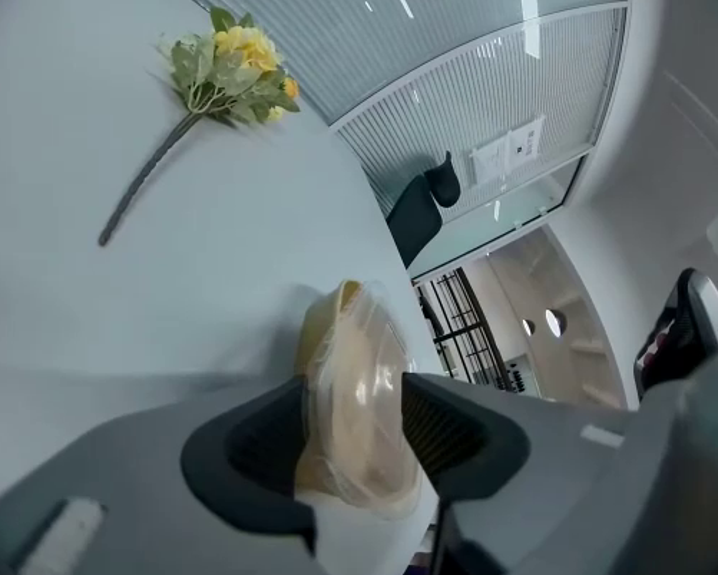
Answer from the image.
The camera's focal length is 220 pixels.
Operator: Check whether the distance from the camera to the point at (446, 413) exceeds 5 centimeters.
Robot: Yes.
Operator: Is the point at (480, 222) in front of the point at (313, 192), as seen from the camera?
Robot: No.
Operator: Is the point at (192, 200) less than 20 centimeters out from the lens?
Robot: Yes.
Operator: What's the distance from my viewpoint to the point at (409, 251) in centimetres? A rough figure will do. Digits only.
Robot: 111
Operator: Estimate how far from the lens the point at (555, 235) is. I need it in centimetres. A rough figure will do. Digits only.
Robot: 193
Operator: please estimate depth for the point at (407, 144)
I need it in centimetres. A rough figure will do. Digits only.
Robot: 82
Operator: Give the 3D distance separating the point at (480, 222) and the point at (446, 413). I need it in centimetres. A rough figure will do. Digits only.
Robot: 203
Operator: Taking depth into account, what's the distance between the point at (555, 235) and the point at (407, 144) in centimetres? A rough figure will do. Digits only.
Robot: 232
